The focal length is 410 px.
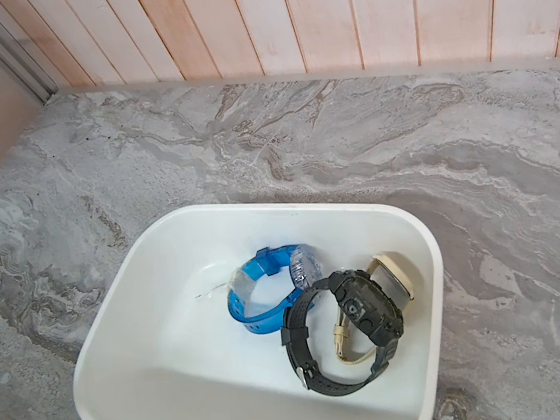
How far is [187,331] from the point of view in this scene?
1.165 ft

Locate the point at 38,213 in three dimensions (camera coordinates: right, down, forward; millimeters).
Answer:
(-294, 7, 561)

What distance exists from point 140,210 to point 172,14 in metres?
0.239

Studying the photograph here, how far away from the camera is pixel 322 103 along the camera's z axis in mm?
472

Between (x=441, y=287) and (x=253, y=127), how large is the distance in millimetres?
325

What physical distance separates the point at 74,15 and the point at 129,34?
8.0 cm

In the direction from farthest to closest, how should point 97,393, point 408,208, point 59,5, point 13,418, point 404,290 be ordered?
point 59,5 → point 13,418 → point 408,208 → point 97,393 → point 404,290

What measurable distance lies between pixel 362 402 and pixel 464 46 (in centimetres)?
35.6

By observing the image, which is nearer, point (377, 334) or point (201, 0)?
point (377, 334)

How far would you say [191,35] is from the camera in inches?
22.25

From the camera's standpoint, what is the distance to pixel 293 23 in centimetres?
49.7

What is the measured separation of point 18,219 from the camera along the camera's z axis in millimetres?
568

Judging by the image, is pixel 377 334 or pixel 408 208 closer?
pixel 377 334

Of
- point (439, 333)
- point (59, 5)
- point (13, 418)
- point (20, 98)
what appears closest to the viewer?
point (439, 333)

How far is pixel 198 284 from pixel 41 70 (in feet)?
1.775

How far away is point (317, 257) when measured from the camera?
1.066 feet

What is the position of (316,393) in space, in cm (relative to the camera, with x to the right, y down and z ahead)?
(2.8, 12.5, 28.6)

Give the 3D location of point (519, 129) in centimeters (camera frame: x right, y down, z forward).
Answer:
(21.8, -6.9, 34.4)

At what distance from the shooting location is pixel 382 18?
44.4 cm

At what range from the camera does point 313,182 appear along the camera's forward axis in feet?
1.337

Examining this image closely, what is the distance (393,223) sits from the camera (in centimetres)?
27.2

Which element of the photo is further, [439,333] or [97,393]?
[97,393]

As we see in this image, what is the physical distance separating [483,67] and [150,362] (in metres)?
0.410
